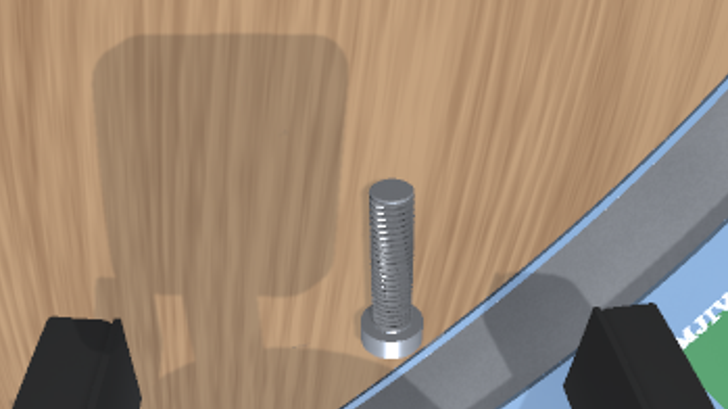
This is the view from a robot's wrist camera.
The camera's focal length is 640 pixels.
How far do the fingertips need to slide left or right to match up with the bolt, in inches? 0.3 in right
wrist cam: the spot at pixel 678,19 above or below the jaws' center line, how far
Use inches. 1.6 in up
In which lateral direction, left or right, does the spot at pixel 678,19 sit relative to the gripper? right
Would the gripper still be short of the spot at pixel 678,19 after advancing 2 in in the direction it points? no
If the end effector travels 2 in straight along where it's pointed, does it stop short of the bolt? no
